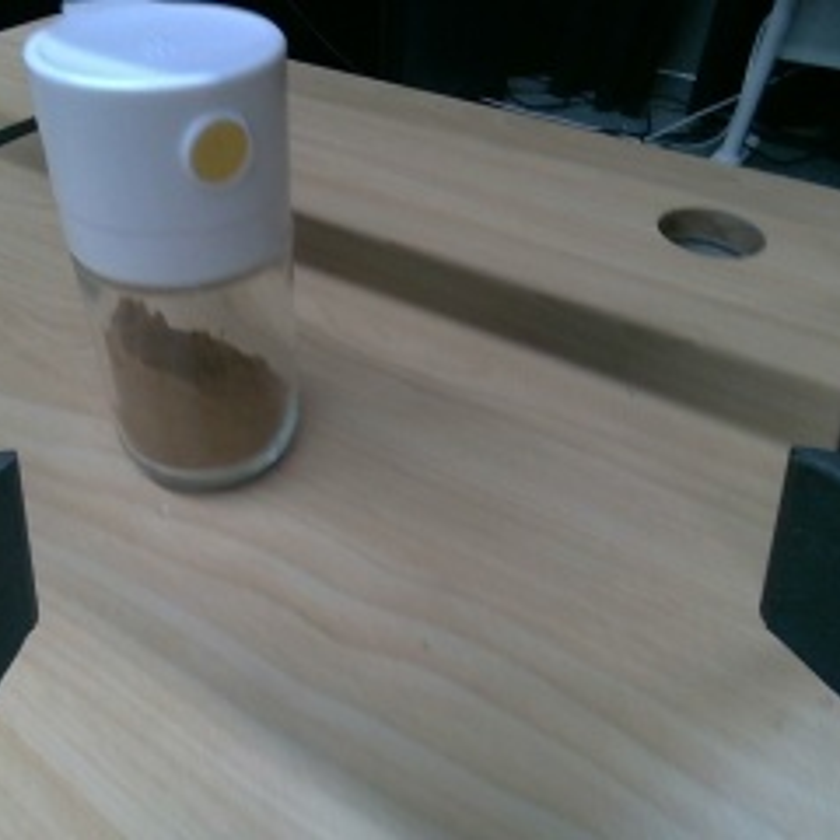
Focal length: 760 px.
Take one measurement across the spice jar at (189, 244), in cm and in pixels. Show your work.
Physical size ≈ 5.4 cm
Edge pixels: (72, 249), (289, 240)
Size in the image = √((289 - 72)² + (249 - 240)²) = 217 px
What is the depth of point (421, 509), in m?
0.231
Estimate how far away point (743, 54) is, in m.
1.699
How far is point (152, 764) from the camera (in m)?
0.171
